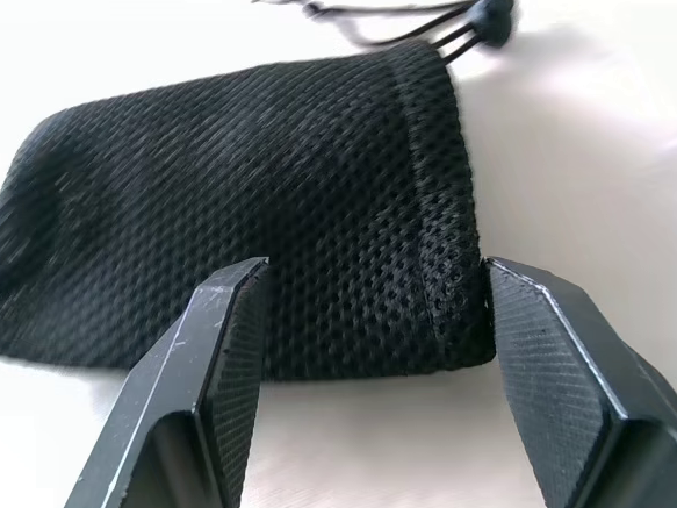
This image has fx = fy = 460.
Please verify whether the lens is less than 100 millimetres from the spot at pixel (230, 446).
yes

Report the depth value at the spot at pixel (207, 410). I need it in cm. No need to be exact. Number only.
6

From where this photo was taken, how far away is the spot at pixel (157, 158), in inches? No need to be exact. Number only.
5

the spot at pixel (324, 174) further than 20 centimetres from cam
no

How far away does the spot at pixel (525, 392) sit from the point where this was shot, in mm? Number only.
80

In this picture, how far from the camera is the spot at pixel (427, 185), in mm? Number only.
110

